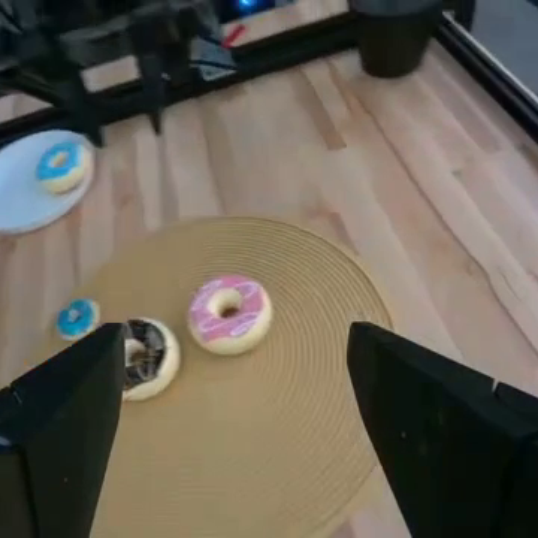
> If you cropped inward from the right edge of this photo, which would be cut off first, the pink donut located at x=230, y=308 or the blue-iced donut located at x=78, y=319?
the pink donut
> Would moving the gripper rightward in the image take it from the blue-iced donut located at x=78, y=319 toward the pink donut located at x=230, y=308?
yes
